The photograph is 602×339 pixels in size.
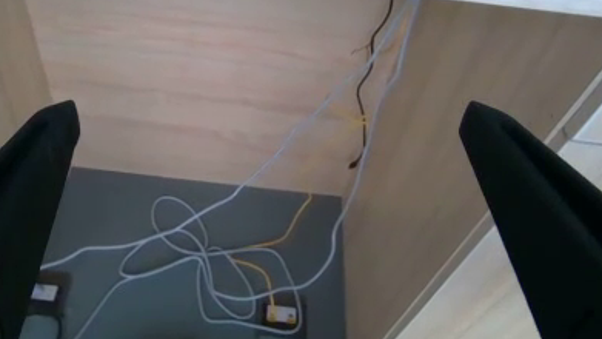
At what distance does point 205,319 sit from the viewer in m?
1.171

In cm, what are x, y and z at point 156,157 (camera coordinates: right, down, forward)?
(-36.6, -2.7, 128.9)

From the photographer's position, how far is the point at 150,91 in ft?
3.629

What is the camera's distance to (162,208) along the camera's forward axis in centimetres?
129.7

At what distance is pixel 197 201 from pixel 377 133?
19.82 inches

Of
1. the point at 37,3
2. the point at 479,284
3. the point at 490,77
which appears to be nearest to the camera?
the point at 490,77

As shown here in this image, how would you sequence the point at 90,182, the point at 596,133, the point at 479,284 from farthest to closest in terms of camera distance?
the point at 90,182, the point at 479,284, the point at 596,133

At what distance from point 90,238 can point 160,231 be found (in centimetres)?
17.0

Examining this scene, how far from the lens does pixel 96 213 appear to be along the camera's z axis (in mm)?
1256

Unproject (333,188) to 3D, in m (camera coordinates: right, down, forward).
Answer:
(0.080, 0.049, 1.362)

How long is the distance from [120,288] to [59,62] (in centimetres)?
52.6

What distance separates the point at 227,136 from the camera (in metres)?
1.223

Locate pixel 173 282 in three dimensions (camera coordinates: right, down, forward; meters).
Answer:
(-0.298, 0.264, 1.202)

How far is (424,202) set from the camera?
2.748 feet

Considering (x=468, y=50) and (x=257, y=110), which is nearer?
(x=468, y=50)

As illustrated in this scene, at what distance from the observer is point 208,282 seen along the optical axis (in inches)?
47.83

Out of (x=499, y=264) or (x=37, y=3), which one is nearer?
(x=499, y=264)

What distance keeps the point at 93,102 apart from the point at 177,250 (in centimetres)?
40.3

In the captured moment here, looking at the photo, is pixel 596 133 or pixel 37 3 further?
pixel 37 3

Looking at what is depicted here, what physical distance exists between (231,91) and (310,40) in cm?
21.4

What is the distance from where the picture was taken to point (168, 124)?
3.892 feet

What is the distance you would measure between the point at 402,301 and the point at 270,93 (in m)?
0.493

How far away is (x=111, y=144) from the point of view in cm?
124.2
